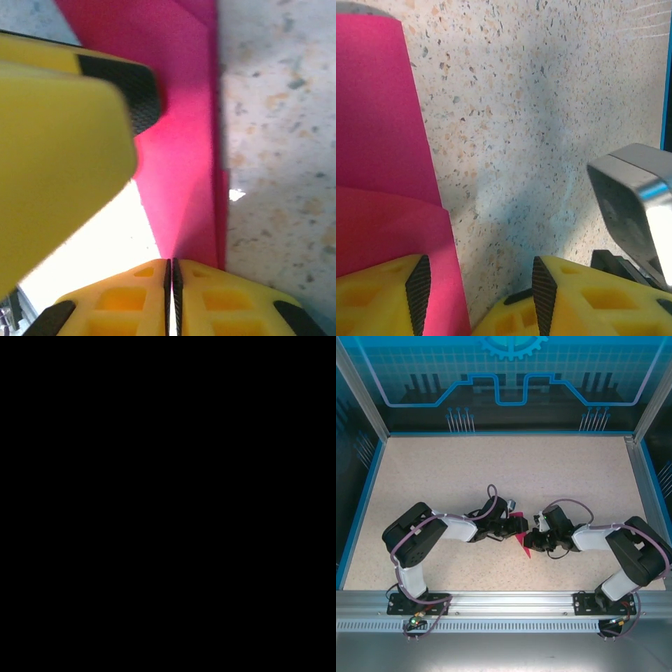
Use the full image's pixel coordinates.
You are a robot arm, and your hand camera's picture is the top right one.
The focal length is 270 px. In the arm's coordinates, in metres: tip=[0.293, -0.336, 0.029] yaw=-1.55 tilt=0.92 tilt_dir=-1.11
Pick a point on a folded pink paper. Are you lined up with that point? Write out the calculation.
Folded pink paper: pixel (337, 140)
Spot straight below the gripper: (444, 252)
Error right in the picture: about -0.037 m
Error up in the picture: about 0.044 m
Picture right, in the arm's axes = (cos(yaw), sin(yaw)) = (cos(-1.55), sin(-1.55)) = (0.021, -1.000)
Picture up, in the arm's axes = (-sin(yaw), cos(yaw)) = (1.000, 0.021)
Move = error right * picture right + error up * picture up = -0.037 * (0.021, -1.000) + 0.044 * (1.000, 0.021) = (0.043, 0.038) m
Goal = tip + move = (0.293, -0.336) + (0.043, 0.038) = (0.336, -0.298) m
Distance to move = sqrt(0.043^2 + 0.038^2) = 0.057 m
Lined up (within 0.02 m)? 0.057 >= 0.02, so no
